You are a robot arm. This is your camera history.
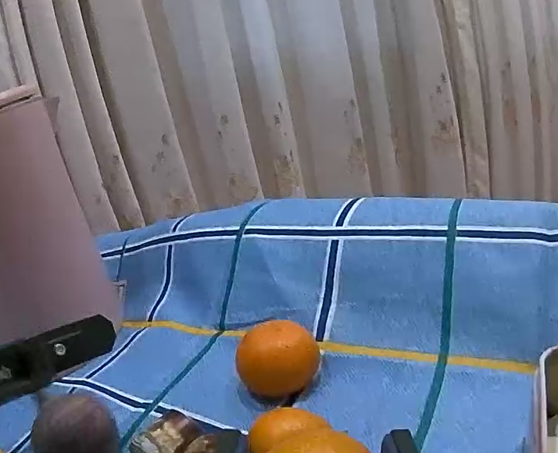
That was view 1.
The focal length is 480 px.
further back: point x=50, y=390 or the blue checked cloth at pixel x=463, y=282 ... Point x=50, y=390
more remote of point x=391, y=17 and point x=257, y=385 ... Point x=391, y=17
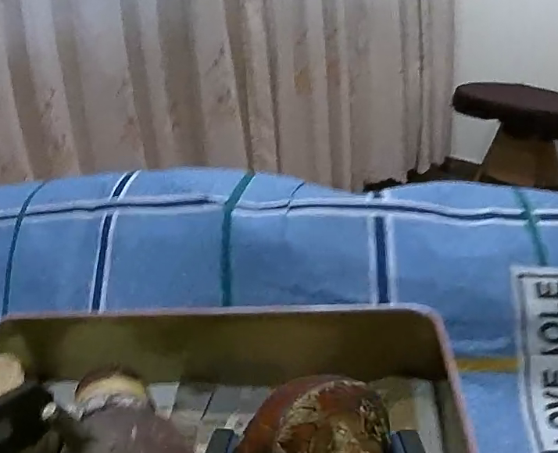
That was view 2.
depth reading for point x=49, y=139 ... 105.7 cm
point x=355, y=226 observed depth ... 22.8 cm
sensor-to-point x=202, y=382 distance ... 20.8 cm
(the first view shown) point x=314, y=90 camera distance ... 115.6 cm
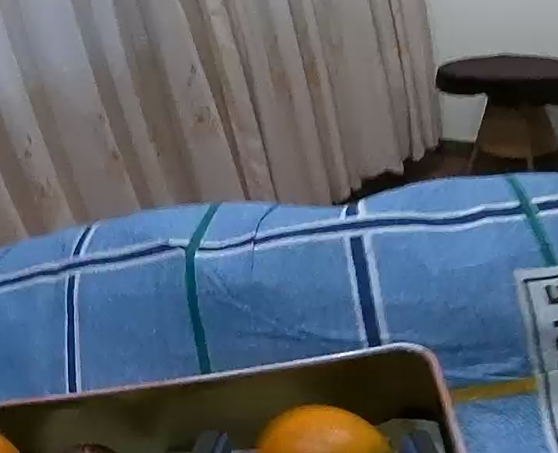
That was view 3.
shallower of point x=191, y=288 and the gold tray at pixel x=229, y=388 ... The gold tray at pixel x=229, y=388
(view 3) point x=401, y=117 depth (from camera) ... 210.5 cm
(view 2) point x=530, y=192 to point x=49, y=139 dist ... 108.9 cm
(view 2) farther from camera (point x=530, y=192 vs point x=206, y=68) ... Point x=206, y=68
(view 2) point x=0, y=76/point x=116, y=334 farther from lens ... Point x=0, y=76
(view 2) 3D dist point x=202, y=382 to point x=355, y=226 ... 10.2 cm
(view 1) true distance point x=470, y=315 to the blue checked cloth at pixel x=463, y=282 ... 2.0 cm
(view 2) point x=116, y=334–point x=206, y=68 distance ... 117.2 cm
